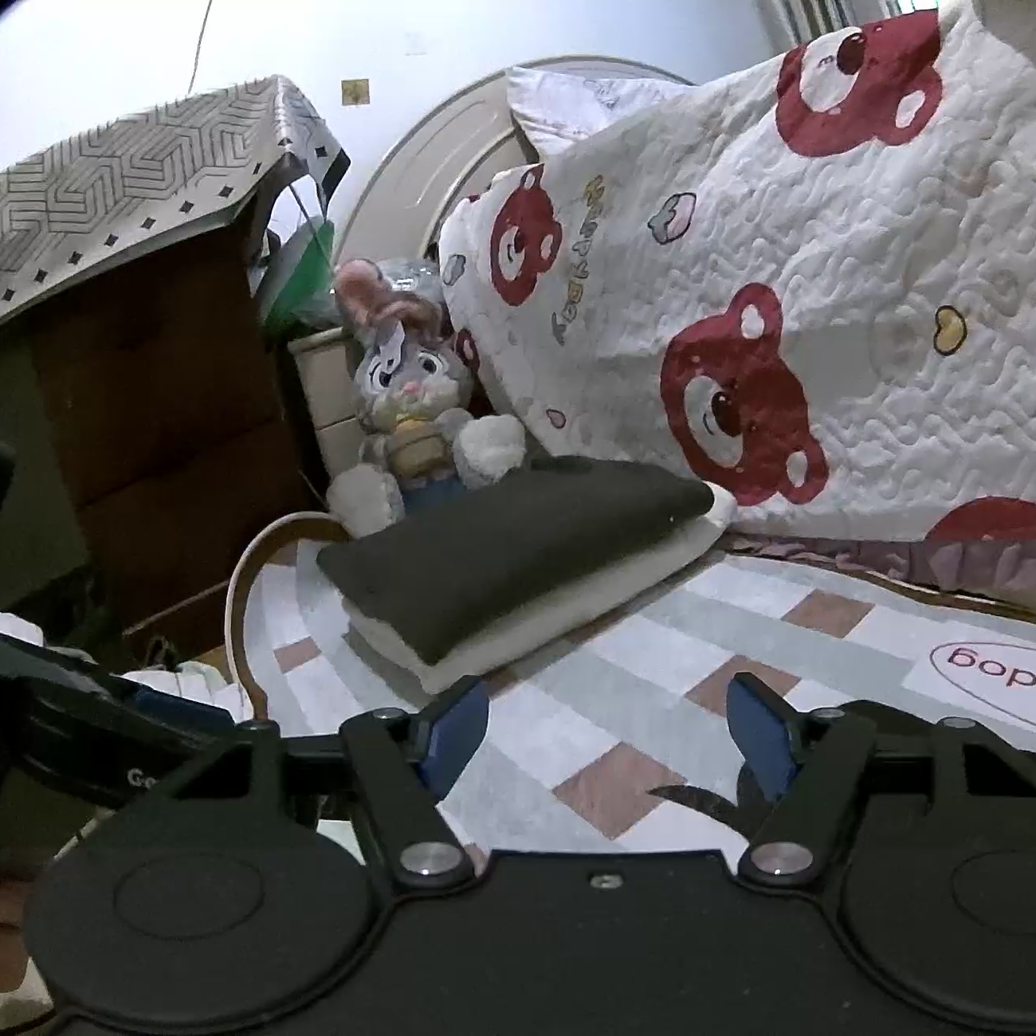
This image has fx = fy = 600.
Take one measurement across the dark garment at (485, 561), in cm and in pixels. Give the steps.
True span ≈ 34.7 cm
Opposite edges: (363, 612), (689, 479)
Apparent span = √((689 − 363)² + (612 − 479)²) = 352 px
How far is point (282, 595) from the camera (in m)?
0.705
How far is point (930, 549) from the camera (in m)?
0.499
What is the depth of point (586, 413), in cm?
84.2
